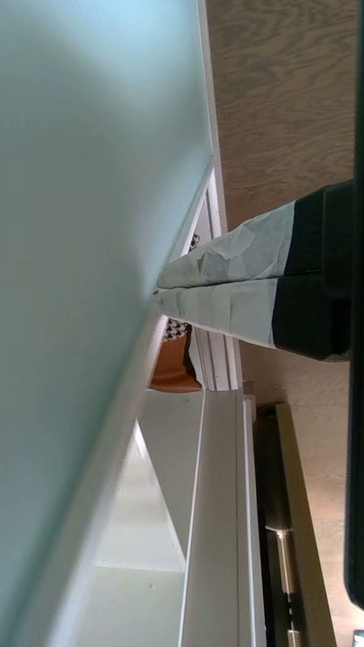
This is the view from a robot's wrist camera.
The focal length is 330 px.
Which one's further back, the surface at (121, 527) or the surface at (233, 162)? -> The surface at (233, 162)
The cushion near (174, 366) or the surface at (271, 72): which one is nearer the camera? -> The surface at (271, 72)
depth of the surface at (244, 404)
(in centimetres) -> 94 cm
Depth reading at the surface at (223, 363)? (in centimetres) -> 90 cm
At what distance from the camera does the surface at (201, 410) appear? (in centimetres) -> 87 cm
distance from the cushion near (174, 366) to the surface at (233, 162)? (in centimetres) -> 48 cm
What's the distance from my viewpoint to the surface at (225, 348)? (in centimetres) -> 87 cm
